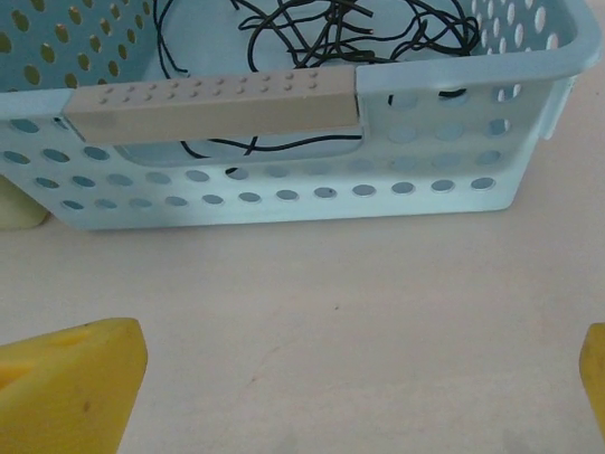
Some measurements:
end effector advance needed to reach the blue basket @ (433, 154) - 2.5 in.
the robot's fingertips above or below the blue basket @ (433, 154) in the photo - Below.
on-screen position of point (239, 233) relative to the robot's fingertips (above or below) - Above.
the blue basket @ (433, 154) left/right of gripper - Right.
